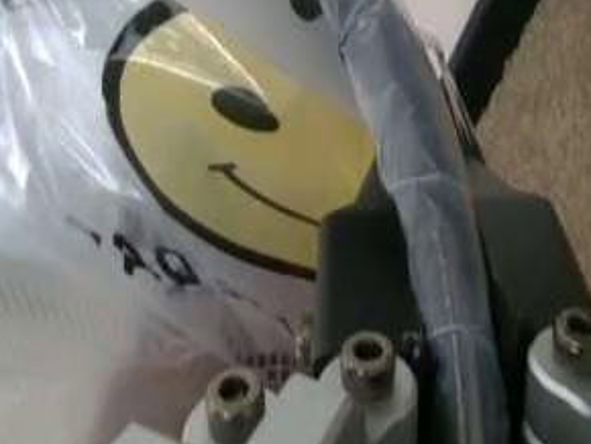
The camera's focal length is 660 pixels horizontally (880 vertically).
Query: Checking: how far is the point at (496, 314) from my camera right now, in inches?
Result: 3.9 inches
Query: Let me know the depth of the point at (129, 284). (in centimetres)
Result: 21.6 centimetres
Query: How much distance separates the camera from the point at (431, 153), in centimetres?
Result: 9.9 centimetres
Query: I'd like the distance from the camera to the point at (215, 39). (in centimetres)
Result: 14.9 centimetres
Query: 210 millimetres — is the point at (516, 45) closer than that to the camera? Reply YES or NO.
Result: NO
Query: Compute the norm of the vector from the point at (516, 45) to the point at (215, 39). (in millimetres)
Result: 415 millimetres
